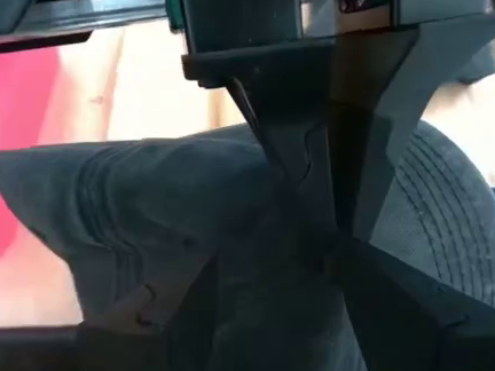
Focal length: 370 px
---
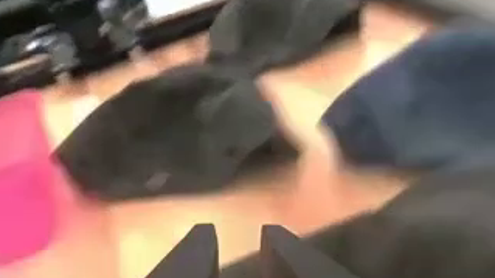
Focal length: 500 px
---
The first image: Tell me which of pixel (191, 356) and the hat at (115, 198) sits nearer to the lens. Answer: pixel (191, 356)
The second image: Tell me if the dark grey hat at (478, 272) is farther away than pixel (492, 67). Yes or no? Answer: No.
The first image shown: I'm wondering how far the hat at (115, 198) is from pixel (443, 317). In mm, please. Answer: 108
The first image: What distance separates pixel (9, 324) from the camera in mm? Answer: 213
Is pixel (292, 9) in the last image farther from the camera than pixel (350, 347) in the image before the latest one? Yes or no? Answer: Yes.
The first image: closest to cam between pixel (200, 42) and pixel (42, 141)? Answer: pixel (200, 42)
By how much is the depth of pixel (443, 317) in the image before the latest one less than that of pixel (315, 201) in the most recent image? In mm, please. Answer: 287
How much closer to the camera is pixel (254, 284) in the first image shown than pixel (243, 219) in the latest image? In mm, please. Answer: 226
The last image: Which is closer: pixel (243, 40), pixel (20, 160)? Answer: pixel (20, 160)
